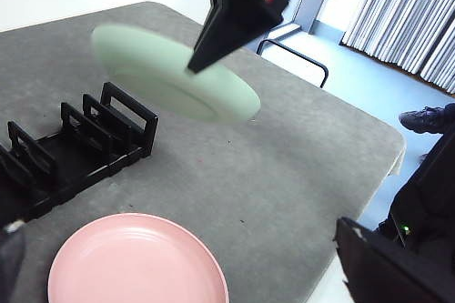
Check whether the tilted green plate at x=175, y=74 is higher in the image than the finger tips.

Yes.

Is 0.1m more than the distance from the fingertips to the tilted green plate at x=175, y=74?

No.

